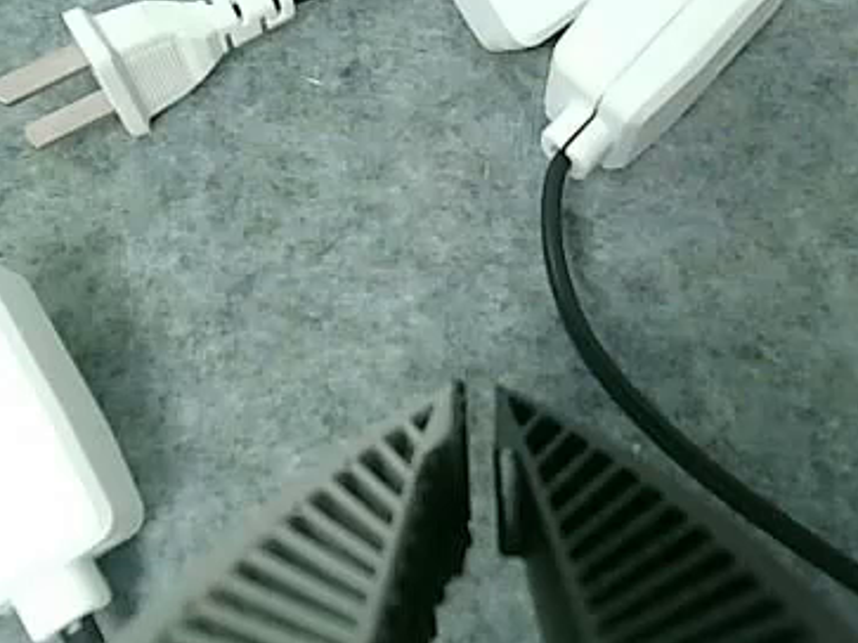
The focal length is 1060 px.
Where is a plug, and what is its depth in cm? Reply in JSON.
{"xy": [150, 48], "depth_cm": 18.7}
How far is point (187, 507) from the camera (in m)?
0.17
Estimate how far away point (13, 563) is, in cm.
15.2
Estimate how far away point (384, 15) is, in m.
0.21
